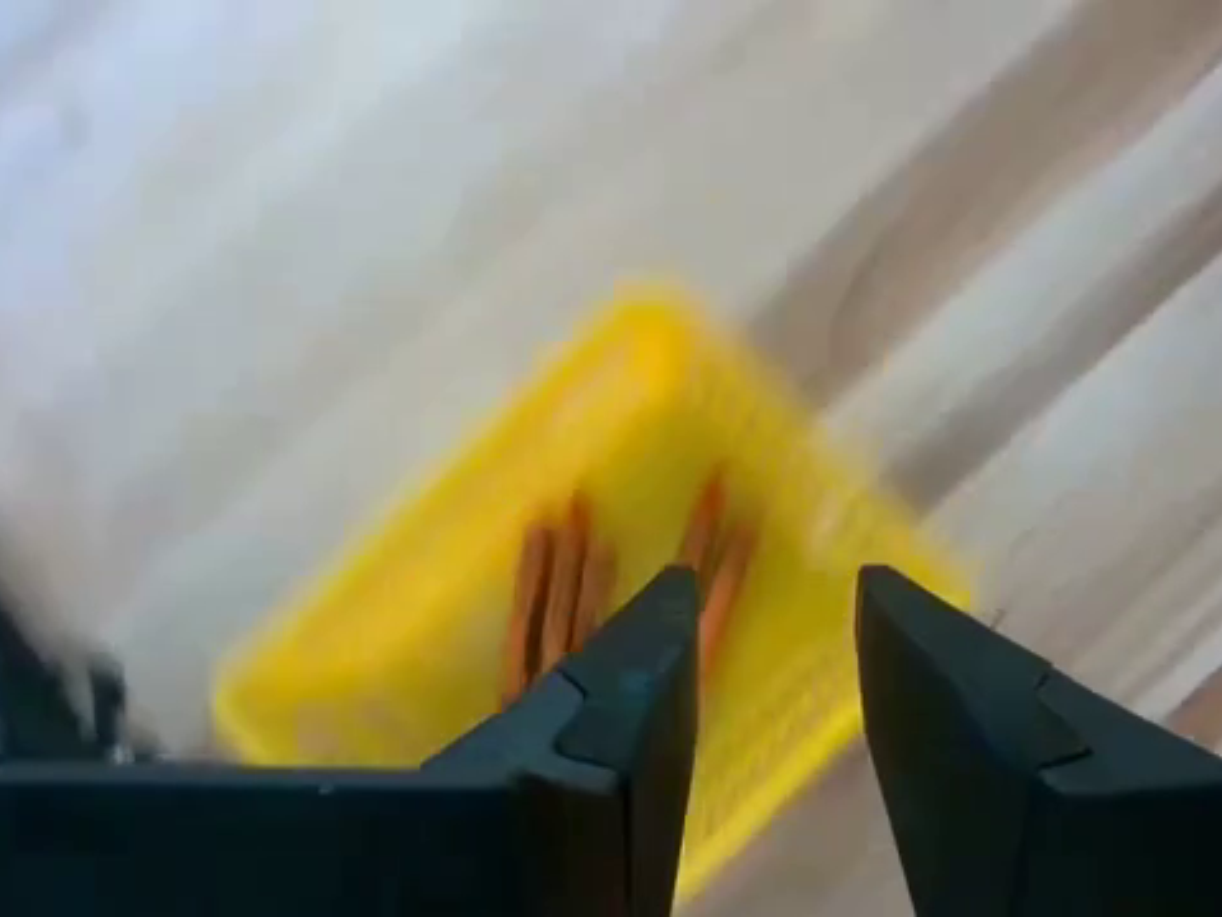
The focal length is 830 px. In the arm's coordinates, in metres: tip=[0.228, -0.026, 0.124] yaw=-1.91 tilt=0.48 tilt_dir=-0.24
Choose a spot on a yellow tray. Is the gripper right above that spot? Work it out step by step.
Yellow tray: at (357, 686)
Spot straight below the gripper: (770, 589)
Error right in the image ≈ -0.117 m
Error up in the image ≈ -0.027 m
Image right, in the arm's axes = (cos(yaw), sin(yaw)) = (cos(-1.91), sin(-1.91)) = (-0.333, -0.943)
Image up, in the arm's axes = (-sin(yaw), cos(yaw)) = (0.943, -0.333)
Move = error right × image right + error up × image up = -0.117 × (-0.333, -0.943) + (-0.027) × (0.943, -0.333) = (0.014, 0.119) m
Target = tip + move = (0.228, -0.026) + (0.014, 0.119) = (0.242, 0.093) m
Distance to move = √(0.014² + 0.119²) = 0.120 m
Lined up (within 0.02 m)? 0.120 ≥ 0.02, so no
